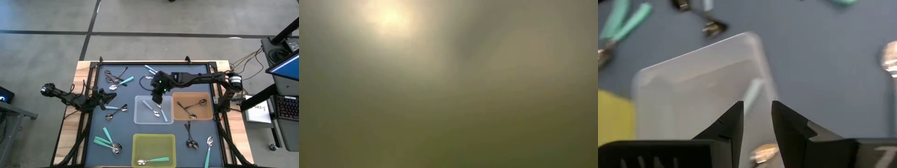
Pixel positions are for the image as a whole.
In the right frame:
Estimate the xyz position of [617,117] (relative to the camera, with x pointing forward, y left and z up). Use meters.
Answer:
(0.247, 0.214, -0.055)

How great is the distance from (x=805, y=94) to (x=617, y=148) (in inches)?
8.92

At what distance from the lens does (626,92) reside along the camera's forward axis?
29.6 cm

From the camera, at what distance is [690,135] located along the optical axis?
24.6 cm

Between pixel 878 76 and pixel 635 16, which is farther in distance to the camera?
pixel 635 16

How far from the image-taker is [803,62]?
0.793ft

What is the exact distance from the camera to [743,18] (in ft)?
0.945

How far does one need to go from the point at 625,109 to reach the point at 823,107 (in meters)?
0.330

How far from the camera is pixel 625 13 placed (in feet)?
1.165

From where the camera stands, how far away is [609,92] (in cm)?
30.6

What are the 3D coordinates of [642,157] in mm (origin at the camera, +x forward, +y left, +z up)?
(33, 23, -16)

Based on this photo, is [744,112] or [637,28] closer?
[744,112]

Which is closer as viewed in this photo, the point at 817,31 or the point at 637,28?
the point at 817,31

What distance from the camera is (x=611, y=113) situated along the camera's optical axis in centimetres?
24.0

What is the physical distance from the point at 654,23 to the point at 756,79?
0.269m

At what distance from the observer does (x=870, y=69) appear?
21.8 centimetres

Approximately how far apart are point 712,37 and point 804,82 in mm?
186
